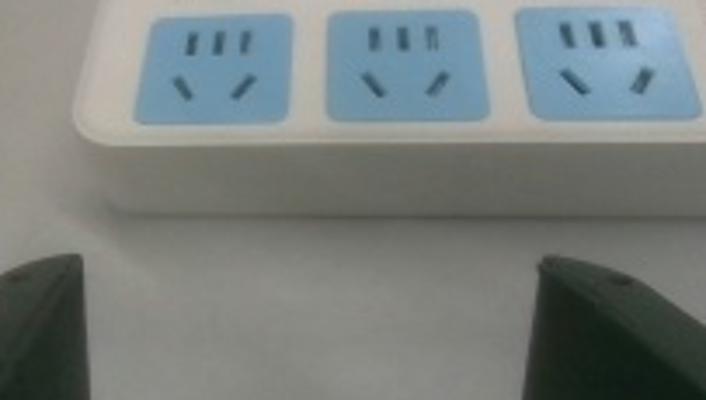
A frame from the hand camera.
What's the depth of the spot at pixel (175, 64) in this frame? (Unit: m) Approximately 0.172 metres.
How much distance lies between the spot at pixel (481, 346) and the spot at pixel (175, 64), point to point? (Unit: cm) Approximately 9.3 centimetres.
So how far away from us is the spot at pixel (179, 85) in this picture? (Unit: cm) Approximately 16.8 centimetres.
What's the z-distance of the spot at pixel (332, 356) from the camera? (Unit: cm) Approximately 16.5 centimetres.
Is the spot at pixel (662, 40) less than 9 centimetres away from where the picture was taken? No.
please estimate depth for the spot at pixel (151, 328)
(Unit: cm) Approximately 16.6 centimetres.
